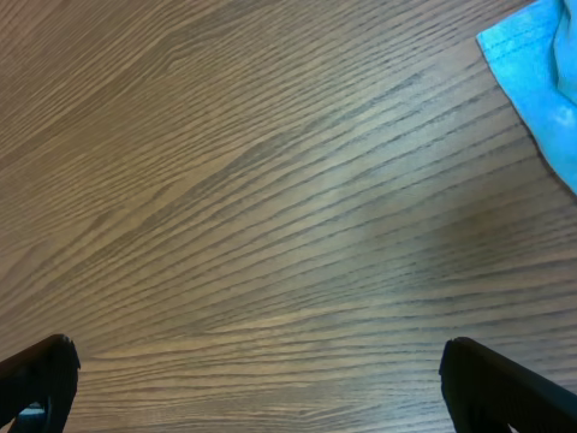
Question: farther from camera: the spot at pixel (400, 141) than the spot at pixel (17, 291)? (Y/N)
Answer: N

Question: please estimate depth for the spot at pixel (235, 255)
In metres, please. Roughly is fine.
Answer: 0.29

Question: Please report the distance between the lens and the spot at pixel (191, 272). In metres, please. Roughly is fine.
Answer: 0.30

Question: Could you figure out which of the spot at pixel (220, 137) and the spot at pixel (94, 221) is farther away?
Answer: spot at pixel (94, 221)

Question: Tell me the distance from the camera to the spot at pixel (206, 43). In metres, please. Roughly is fine.
Answer: 0.27

Question: What's the straight distance from the spot at pixel (191, 272) over to the spot at pixel (220, 137)? In metres, please. Roughly is fine.
Answer: 0.11

